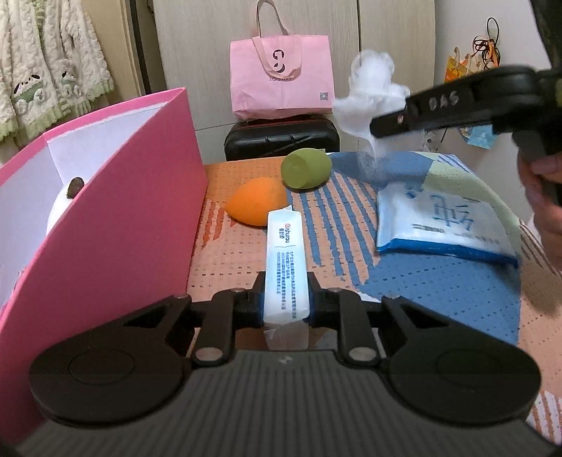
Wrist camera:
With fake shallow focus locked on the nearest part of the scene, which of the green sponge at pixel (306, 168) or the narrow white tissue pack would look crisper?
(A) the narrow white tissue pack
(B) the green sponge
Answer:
A
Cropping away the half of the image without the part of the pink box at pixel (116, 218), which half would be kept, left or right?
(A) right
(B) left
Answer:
B
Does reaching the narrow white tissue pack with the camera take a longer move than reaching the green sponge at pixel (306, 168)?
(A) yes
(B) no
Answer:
B
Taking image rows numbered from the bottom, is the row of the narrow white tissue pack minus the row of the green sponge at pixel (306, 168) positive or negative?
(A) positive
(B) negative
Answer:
B
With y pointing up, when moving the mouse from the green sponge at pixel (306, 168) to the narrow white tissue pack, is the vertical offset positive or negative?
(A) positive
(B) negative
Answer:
B
